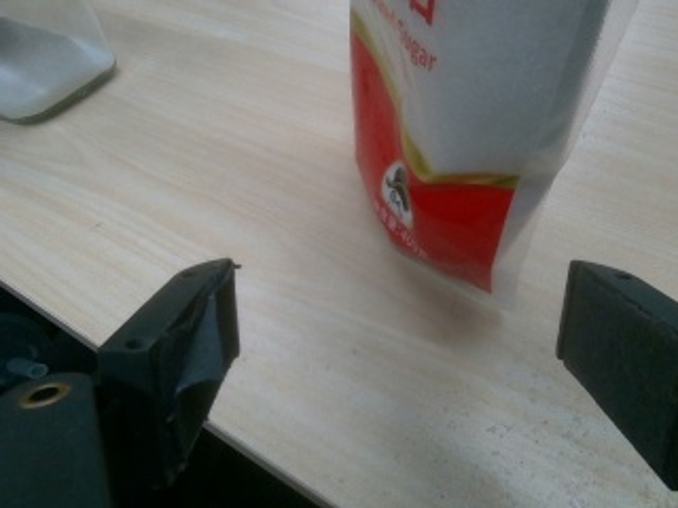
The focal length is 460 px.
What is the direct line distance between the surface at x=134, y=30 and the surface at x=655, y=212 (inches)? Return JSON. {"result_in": 12.7}
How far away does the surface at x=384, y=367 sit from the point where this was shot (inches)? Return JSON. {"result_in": 6.0}
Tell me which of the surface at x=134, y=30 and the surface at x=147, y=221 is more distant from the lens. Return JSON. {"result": "surface at x=134, y=30"}
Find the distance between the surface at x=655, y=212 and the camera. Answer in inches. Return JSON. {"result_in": 7.3}
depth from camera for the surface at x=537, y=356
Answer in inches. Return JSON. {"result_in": 5.9}
